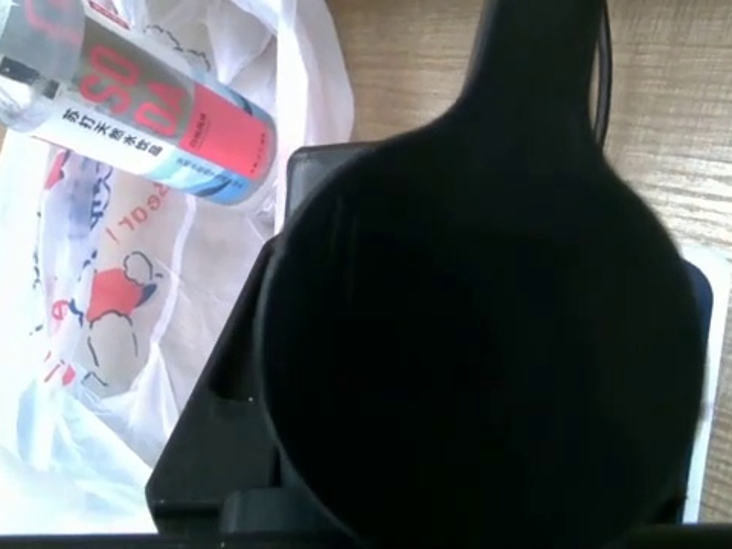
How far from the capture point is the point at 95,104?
0.564ft

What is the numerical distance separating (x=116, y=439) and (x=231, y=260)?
137 millimetres

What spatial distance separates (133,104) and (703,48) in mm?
223

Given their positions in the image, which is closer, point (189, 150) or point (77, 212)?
point (189, 150)

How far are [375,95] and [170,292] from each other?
0.187 metres

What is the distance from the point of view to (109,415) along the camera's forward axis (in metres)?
0.328

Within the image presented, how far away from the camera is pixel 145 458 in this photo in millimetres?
303

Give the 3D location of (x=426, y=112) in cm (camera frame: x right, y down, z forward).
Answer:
(3.0, -8.3, 25.5)

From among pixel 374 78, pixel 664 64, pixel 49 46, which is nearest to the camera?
pixel 49 46

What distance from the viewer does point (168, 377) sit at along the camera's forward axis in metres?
0.316

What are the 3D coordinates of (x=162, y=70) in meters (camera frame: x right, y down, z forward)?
(-0.081, -0.081, 0.189)

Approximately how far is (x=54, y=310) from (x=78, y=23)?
0.540ft

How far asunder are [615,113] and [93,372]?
0.351 meters

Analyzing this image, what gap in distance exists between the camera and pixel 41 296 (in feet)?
0.832

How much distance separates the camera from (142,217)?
0.347 m

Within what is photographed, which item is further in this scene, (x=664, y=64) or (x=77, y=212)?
(x=77, y=212)

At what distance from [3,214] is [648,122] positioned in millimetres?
289

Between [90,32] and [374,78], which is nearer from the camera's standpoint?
[90,32]

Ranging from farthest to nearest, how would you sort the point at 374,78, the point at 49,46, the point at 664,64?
the point at 374,78 > the point at 664,64 > the point at 49,46

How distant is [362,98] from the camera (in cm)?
27.6

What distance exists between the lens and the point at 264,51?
0.317 meters

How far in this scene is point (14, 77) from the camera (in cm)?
15.4

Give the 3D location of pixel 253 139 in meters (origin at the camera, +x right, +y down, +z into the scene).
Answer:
(-0.055, -0.065, 0.235)
